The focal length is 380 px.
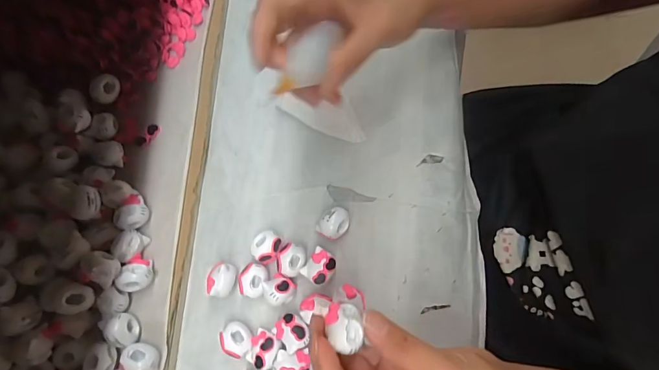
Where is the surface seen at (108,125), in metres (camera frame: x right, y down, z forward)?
(-0.181, -0.048, 0.310)

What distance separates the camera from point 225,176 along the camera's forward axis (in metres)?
0.322

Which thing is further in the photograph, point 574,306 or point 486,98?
point 486,98

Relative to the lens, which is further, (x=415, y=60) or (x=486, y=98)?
(x=486, y=98)

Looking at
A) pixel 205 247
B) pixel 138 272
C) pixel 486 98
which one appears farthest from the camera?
pixel 486 98

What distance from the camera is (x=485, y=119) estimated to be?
436 mm

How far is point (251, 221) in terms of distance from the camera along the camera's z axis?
0.312 m

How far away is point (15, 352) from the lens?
0.827 feet

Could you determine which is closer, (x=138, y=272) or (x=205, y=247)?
(x=138, y=272)

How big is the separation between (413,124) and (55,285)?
0.301 metres

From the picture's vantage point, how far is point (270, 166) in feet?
1.051

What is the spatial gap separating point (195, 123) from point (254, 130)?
0.048m

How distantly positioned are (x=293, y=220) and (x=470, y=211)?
5.78 inches

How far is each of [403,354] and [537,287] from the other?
175 millimetres

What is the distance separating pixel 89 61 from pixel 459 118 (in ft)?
1.036

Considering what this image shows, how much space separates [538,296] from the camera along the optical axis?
1.023 ft

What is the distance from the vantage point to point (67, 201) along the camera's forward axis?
0.937 ft

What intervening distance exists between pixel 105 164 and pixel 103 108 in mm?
49

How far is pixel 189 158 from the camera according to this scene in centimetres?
31.0

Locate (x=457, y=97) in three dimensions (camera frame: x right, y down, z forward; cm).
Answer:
(11.1, -7.6, 32.9)

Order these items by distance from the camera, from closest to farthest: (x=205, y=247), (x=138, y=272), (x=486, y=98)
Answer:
(x=138, y=272), (x=205, y=247), (x=486, y=98)

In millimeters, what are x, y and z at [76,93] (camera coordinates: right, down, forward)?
(-208, -75, 312)

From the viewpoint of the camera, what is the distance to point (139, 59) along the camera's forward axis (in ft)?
1.068
